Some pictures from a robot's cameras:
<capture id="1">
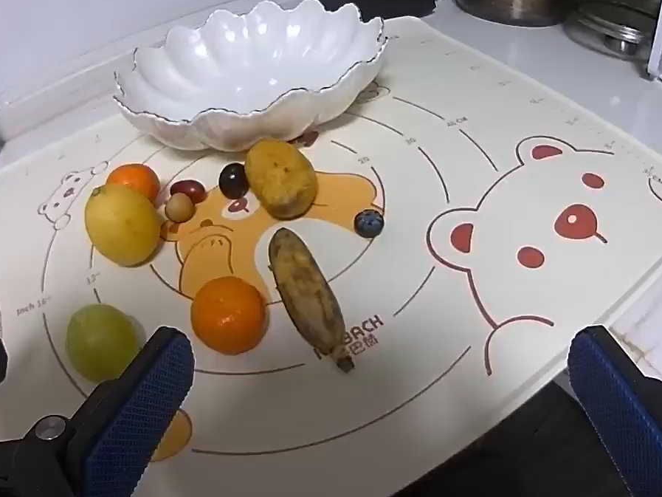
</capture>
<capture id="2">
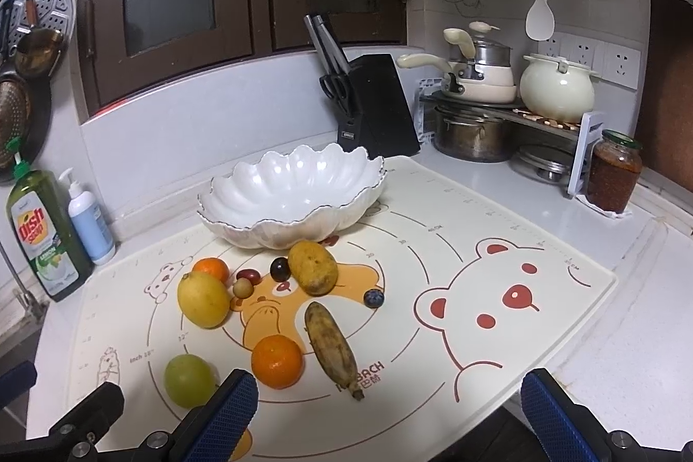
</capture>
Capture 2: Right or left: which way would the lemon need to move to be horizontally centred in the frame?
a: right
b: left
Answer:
a
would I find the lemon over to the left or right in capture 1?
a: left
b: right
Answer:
a
